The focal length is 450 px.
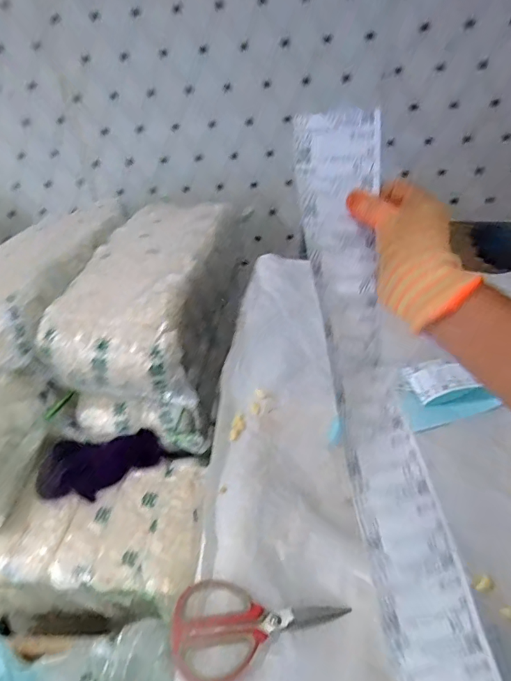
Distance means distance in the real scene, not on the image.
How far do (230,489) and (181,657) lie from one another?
0.669 ft

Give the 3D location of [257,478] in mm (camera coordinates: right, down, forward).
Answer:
(2, 196, 635)

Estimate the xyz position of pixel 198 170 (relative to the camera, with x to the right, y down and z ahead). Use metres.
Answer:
(-0.190, -0.571, 1.509)

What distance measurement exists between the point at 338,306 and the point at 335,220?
7.4 cm

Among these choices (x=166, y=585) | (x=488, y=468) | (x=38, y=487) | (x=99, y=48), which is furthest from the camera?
(x=99, y=48)

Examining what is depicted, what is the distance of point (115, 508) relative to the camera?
910mm

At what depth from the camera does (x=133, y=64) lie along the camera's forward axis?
130.4 centimetres

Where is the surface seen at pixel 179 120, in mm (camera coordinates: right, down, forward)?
(-238, -691, 1409)

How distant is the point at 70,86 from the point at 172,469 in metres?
1.176

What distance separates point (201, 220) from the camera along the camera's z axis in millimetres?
1082

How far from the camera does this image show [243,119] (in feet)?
4.590

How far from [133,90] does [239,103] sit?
0.323 m

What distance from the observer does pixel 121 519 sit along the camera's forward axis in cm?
89.4

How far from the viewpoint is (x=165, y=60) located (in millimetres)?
1299

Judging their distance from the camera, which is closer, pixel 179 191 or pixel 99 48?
pixel 99 48

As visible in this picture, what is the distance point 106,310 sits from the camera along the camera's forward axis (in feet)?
2.988

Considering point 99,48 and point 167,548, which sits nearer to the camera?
point 167,548

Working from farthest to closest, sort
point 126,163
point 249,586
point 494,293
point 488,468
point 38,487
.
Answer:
point 126,163 → point 38,487 → point 488,468 → point 249,586 → point 494,293

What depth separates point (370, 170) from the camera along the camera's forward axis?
37.7 cm

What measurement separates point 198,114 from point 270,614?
1363 mm

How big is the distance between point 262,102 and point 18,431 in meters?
1.133

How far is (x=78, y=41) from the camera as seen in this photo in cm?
126.4

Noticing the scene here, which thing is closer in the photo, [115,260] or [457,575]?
[457,575]
